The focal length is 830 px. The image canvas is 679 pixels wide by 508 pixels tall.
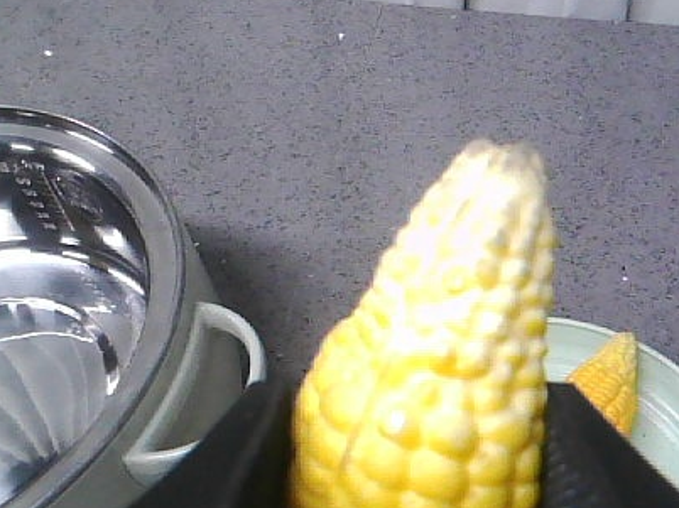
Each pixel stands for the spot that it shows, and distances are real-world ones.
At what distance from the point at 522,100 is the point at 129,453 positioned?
0.387 m

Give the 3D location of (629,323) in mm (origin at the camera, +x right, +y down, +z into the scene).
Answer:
(167, 40, 474)

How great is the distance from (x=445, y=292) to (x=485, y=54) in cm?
55.8

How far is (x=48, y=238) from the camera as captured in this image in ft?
1.558

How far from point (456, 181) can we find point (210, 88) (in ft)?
1.789

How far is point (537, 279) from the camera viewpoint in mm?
109

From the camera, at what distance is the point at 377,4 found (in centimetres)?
68.7

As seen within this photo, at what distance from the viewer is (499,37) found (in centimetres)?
64.5

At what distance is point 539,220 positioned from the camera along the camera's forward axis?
0.364ft

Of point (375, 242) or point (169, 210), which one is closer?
point (169, 210)

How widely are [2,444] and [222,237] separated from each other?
0.570 ft

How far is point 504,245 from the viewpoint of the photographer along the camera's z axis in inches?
4.23

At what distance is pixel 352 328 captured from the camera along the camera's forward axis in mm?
114

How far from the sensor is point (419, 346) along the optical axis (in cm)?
10.5

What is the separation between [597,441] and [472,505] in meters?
0.017

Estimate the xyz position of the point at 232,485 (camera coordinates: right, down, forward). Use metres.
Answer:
(-0.011, 0.024, 0.089)

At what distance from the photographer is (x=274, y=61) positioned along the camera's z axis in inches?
25.61

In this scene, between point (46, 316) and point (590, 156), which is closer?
point (46, 316)

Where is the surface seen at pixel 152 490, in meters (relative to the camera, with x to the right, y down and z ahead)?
(-0.019, 0.024, 0.089)

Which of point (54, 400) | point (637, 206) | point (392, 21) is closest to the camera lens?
point (54, 400)

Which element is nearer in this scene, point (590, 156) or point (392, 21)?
point (590, 156)

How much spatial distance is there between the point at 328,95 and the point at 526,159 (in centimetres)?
51.8

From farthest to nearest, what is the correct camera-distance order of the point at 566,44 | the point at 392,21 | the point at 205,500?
the point at 392,21 > the point at 566,44 > the point at 205,500
